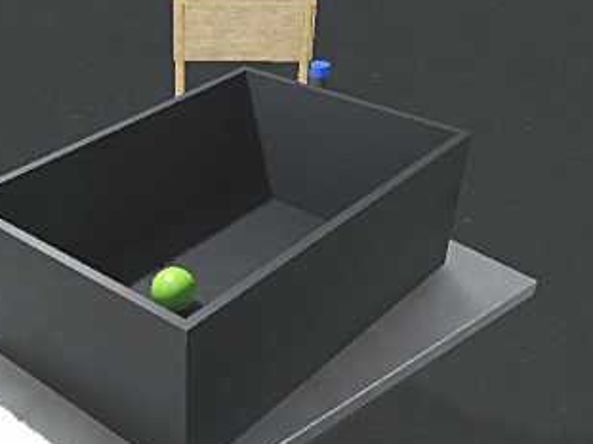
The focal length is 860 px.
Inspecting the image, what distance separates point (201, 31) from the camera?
2.634 metres

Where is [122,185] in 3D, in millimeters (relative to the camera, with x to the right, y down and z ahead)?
(-260, -57, 1281)

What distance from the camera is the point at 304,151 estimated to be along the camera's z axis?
1441mm

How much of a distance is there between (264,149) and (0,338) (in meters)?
0.590

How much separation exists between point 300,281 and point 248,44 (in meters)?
1.775

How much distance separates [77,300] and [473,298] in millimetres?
622

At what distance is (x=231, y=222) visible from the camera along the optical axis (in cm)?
144.6

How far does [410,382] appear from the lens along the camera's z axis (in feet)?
8.016

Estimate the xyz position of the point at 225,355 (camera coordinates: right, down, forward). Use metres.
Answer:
(-0.075, 0.144, 0.924)

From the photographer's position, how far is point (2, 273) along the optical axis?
1.018 meters

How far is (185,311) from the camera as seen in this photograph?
4.013 feet

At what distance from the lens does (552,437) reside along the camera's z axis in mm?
2310

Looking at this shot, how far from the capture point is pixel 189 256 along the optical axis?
4.421 feet

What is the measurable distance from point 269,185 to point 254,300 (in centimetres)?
60.0

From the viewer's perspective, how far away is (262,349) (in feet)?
3.245

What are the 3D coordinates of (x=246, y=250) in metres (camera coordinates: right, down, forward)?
(-0.078, 0.045, 1.374)
